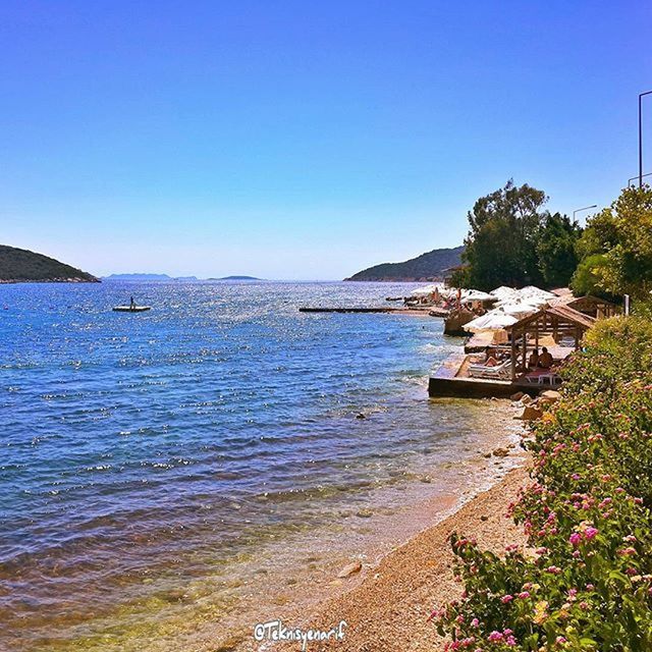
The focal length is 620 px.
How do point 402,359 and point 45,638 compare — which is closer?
point 45,638

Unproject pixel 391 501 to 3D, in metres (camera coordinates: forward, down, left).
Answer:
(11.68, 3.33, -1.25)

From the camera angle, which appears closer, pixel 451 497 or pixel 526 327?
pixel 451 497

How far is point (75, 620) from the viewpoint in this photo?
783 centimetres

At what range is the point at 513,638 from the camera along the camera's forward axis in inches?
127

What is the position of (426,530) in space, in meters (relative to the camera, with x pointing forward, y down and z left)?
(9.96, 3.31, -1.62)

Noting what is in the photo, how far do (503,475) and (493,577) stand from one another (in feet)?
31.7

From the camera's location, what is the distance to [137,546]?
9953 millimetres

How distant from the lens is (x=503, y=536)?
859 centimetres

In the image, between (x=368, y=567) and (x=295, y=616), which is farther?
(x=368, y=567)

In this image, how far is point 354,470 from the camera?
13.7m

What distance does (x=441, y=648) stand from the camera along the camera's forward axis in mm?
5766

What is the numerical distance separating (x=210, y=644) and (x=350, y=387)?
57.8ft

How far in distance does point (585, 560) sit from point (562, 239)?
62.1m

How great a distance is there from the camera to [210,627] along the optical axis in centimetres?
752

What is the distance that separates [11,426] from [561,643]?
19.2 meters

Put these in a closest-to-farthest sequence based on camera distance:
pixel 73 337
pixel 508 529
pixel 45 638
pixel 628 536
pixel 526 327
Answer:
pixel 628 536 → pixel 45 638 → pixel 508 529 → pixel 526 327 → pixel 73 337

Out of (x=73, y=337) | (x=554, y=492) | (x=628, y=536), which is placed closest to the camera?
(x=628, y=536)

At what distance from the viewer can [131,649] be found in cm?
713

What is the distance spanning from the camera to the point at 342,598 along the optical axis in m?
7.66

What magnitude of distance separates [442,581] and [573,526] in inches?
146

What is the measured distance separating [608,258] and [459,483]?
12.3m

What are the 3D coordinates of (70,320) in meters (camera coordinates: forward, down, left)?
(70.19, -0.64, 29.10)
